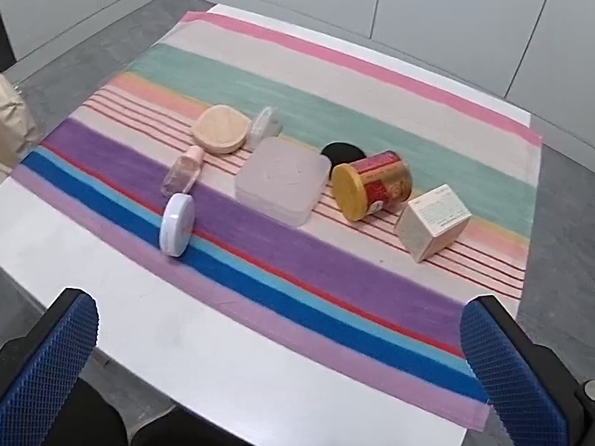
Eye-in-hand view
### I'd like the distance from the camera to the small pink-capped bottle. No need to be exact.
17 inches

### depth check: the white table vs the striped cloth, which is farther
The striped cloth

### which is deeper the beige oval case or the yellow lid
The beige oval case

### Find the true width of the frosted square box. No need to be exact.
3 inches

